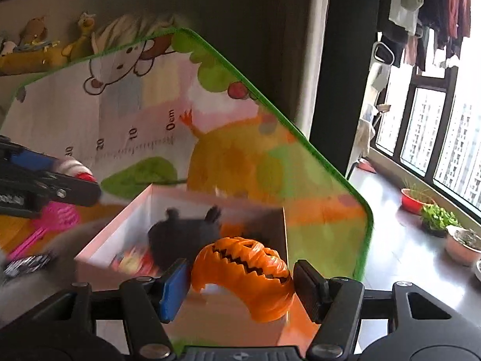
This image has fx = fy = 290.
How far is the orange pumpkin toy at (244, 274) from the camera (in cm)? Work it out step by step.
Real size: about 4.8 cm
Endpoints: (199, 252), (292, 299)
Size in the image = sqrt((292 - 199)^2 + (299 - 252)^2) = 104 px
Distance from the camera = focal length * real size / size in the image = 290 * 4.8 / 104 = 13.4 cm
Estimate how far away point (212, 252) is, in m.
0.132
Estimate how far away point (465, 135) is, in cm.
198.8
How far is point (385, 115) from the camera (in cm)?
329.5
